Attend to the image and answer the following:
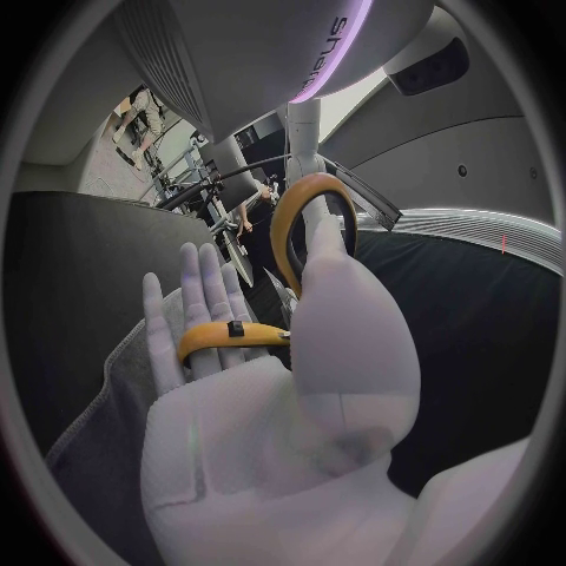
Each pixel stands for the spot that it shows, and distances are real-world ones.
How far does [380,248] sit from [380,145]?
0.93m

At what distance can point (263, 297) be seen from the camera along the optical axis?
2.24 meters

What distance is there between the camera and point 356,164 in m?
1.56

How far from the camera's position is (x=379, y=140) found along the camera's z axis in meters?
1.13

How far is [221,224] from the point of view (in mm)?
1224

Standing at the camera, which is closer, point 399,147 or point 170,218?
point 170,218

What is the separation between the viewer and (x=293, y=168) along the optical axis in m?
0.41

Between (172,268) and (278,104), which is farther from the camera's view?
(172,268)

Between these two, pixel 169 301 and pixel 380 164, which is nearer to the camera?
pixel 169 301

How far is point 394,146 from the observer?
3.361 feet

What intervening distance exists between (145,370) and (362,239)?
2366 mm

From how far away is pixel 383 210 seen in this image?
627 millimetres

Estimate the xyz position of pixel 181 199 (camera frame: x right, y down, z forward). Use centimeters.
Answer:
(-47.2, -32.1, 64.1)

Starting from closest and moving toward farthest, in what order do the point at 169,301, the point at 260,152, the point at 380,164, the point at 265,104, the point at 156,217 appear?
the point at 265,104 → the point at 169,301 → the point at 156,217 → the point at 380,164 → the point at 260,152

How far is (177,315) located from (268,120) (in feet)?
10.54

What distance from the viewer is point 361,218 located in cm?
206.1

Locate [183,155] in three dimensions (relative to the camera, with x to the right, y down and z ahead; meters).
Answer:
(-0.823, -0.882, 1.053)

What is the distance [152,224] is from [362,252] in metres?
2.03

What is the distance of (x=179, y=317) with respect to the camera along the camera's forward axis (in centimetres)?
21.4

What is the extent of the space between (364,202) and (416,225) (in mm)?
1270

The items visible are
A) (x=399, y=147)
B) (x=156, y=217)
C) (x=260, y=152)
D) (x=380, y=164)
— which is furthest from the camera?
(x=260, y=152)

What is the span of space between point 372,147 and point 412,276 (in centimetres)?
109.9

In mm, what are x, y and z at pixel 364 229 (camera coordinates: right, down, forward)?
(1291, -647, 2137)
